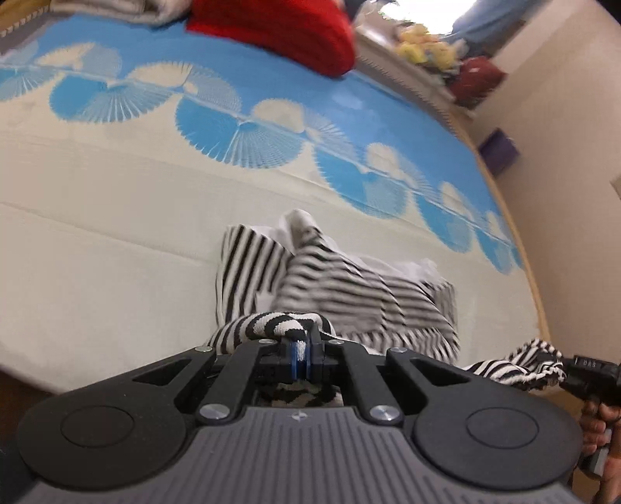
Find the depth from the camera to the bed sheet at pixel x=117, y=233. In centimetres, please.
around 31.8 centimetres

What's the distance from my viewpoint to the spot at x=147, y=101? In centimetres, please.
around 43.6 centimetres

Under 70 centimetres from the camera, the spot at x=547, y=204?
no

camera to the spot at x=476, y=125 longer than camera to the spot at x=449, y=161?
yes

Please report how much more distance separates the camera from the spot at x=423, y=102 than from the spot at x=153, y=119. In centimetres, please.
around 89.2 centimetres

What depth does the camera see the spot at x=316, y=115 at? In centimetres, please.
around 68.6 centimetres

